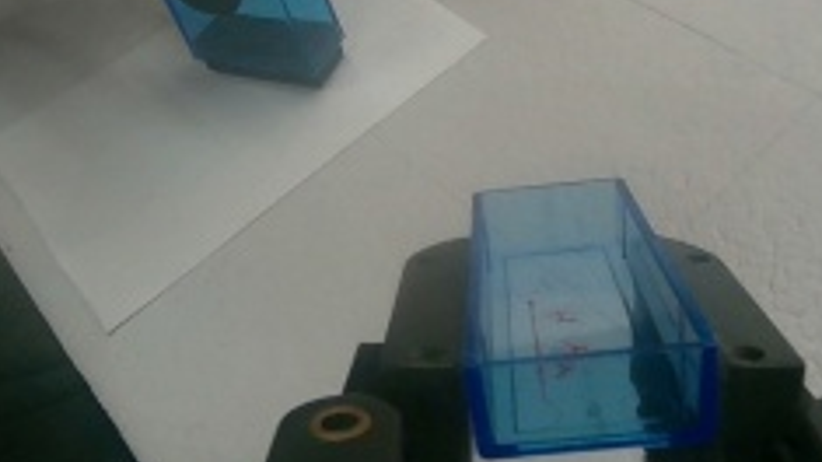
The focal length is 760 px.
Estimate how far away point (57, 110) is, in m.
0.269
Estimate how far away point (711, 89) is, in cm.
22.1
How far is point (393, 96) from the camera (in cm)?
24.3
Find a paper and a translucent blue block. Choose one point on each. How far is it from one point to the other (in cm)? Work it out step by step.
Paper: at (173, 145), depth ~ 25.0 cm
Translucent blue block: at (564, 376), depth ~ 7.6 cm
Gap in the image plane ~ 12.2 cm
Depth gap = 25.0 - 7.6 = 17.4 cm
Total distance = sqrt(gap in the image plane**2 + depth gap**2) = sqrt(12.2**2 + 17.4**2) = 21.3 cm
